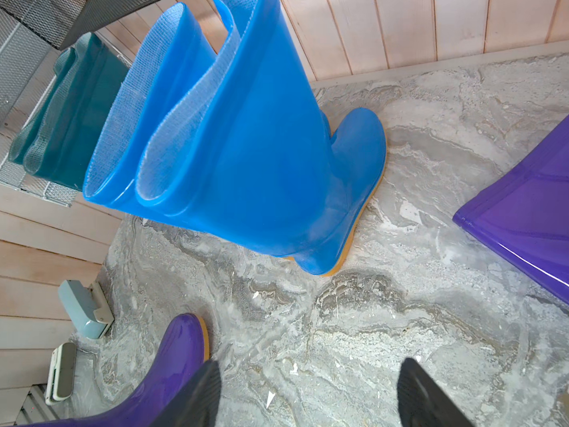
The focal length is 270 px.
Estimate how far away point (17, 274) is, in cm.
56.8
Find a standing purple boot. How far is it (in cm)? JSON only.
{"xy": [158, 385], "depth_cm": 36.6}
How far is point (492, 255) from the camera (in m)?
0.293
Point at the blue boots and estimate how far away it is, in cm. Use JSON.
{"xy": [233, 152], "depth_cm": 16.6}
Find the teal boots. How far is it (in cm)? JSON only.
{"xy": [76, 109], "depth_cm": 28.1}
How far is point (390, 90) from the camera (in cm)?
42.7
